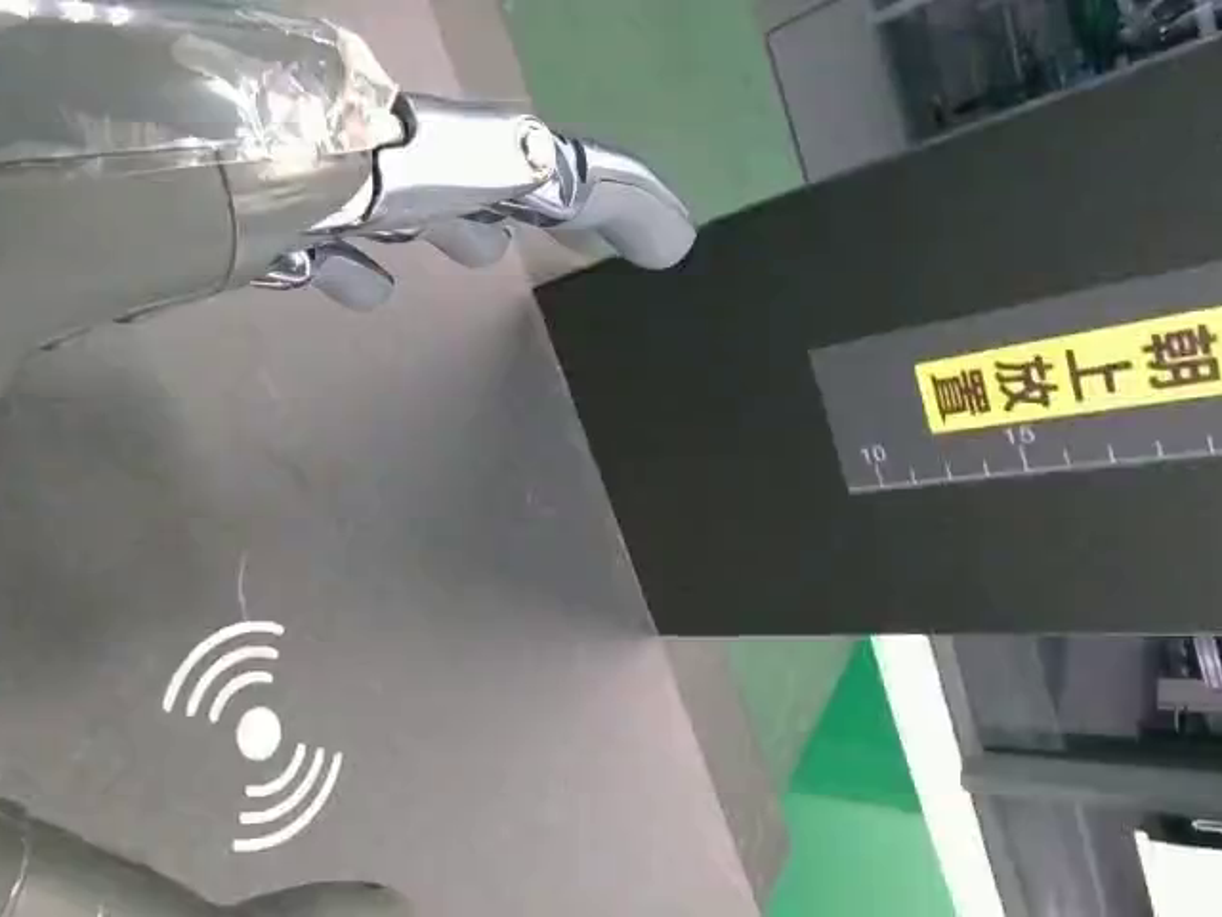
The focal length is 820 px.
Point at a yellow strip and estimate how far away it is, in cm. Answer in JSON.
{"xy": [1213, 352], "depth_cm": 17.6}
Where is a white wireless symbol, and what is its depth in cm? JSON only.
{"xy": [256, 725], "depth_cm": 18.4}
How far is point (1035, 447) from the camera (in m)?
0.20
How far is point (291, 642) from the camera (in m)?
0.19
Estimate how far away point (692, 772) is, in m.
0.32
